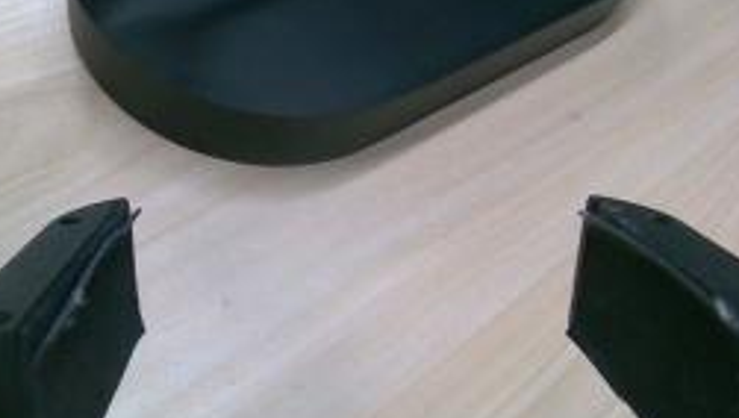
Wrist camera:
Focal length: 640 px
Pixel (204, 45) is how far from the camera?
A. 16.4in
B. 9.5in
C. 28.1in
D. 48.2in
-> B
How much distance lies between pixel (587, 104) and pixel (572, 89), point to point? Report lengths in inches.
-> 0.4in
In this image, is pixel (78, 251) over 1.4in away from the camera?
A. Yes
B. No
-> A
